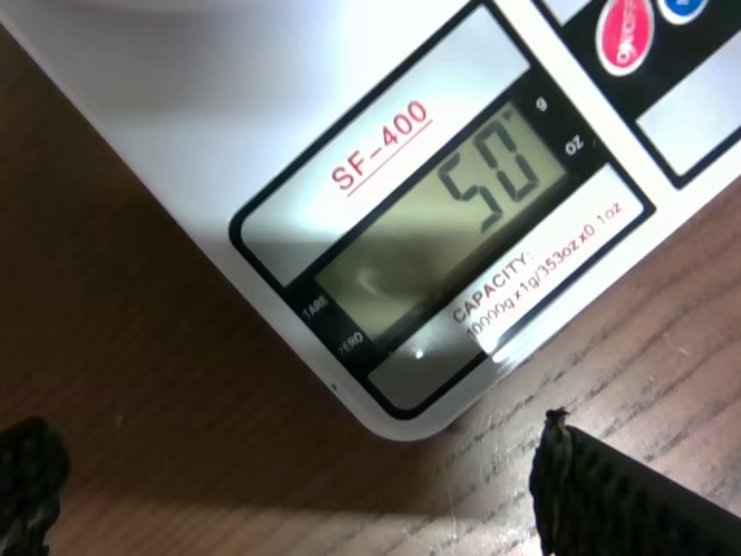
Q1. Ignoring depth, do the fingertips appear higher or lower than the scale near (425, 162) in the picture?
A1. Lower

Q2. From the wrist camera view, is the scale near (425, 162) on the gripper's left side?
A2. No

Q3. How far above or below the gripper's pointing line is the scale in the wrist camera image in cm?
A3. 4.9 up

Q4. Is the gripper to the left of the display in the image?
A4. Yes

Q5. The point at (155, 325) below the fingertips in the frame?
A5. No

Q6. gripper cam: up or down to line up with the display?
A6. up

